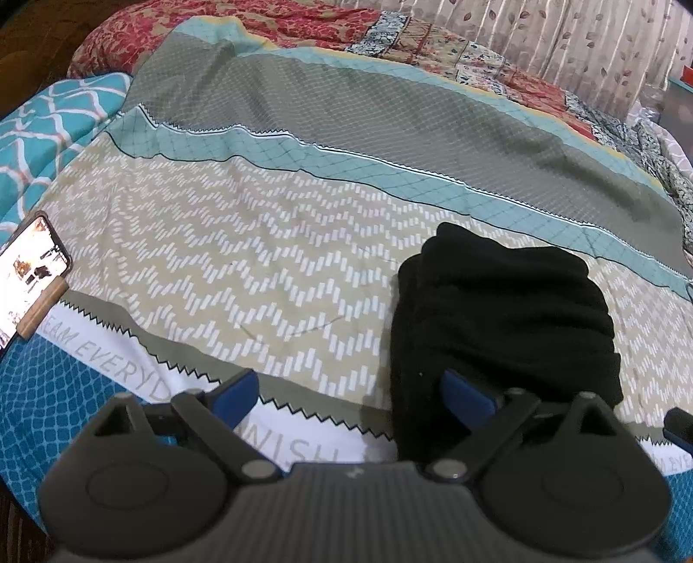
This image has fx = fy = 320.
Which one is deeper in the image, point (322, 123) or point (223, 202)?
Point (322, 123) is further.
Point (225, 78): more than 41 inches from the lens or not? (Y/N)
N
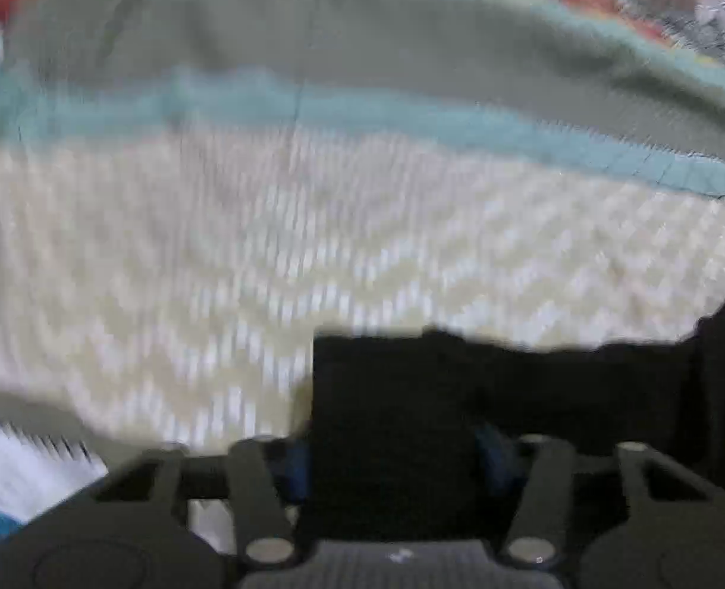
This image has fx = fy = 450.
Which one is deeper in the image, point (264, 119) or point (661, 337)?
Point (264, 119) is further.
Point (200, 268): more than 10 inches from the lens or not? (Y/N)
N
